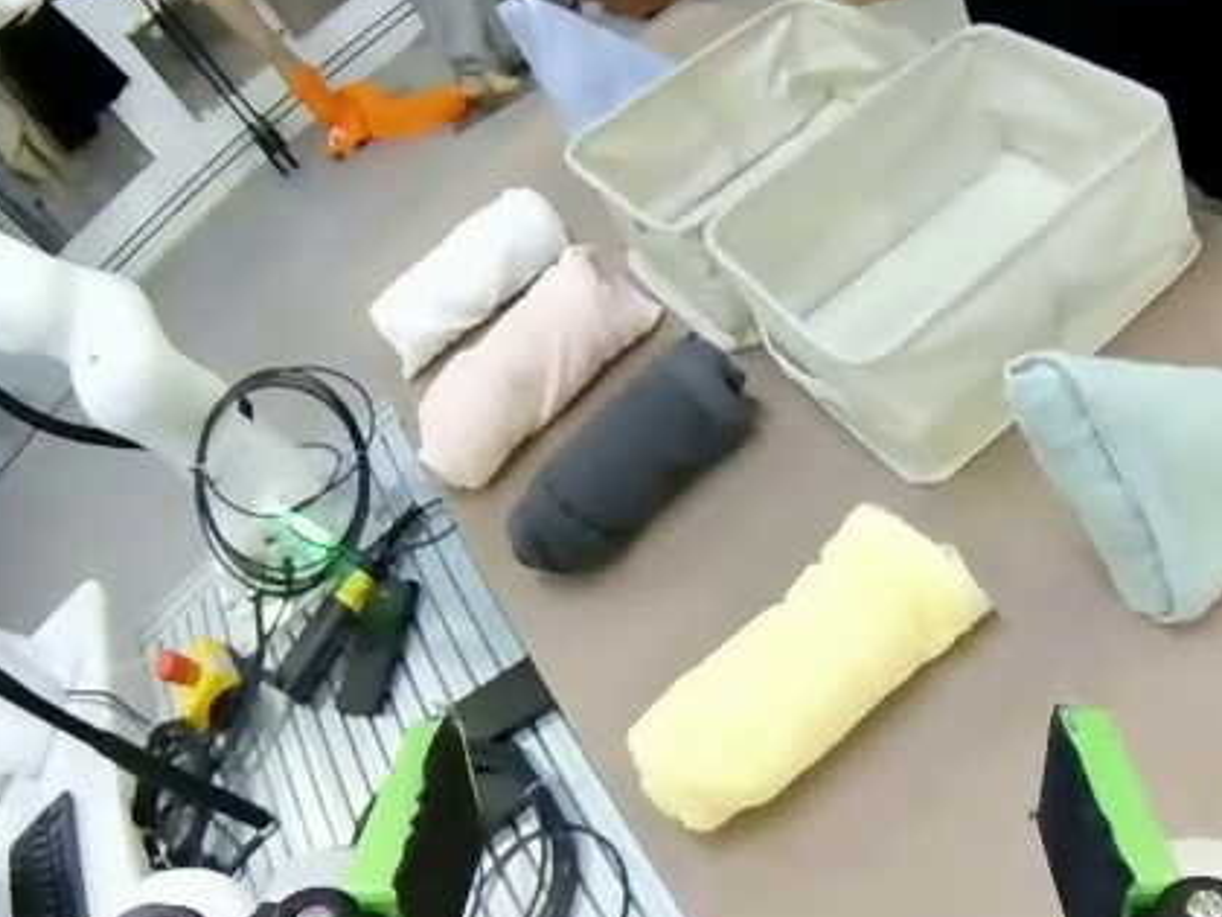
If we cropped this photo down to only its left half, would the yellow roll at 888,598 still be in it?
no
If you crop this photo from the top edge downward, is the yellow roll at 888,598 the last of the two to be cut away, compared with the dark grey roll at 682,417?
yes
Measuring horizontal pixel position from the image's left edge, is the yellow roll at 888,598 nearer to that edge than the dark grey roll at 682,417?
no
